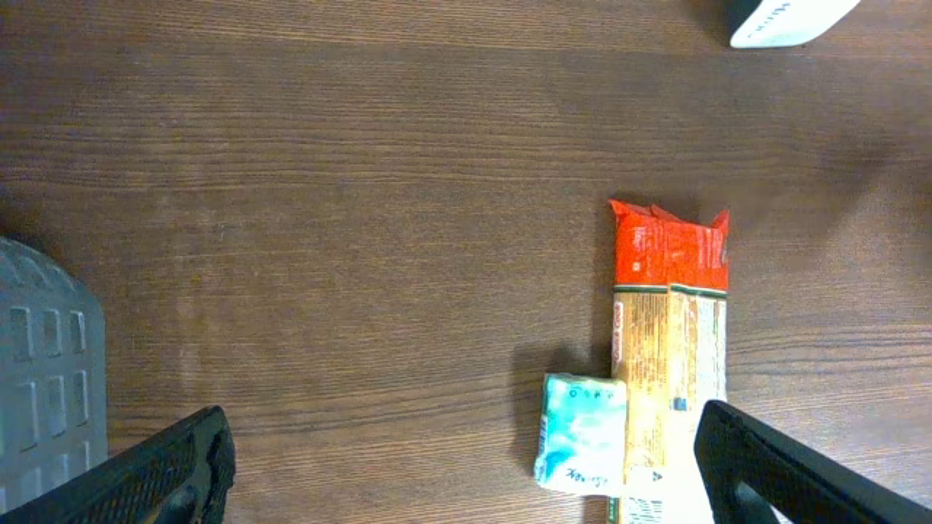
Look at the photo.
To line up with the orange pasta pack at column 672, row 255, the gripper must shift right.
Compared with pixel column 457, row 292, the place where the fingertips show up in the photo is lower.
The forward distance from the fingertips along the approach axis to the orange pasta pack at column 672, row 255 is 0.231 metres.
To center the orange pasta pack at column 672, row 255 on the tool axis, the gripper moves 0.144 metres right and 0.069 metres down.
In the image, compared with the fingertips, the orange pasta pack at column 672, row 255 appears higher.
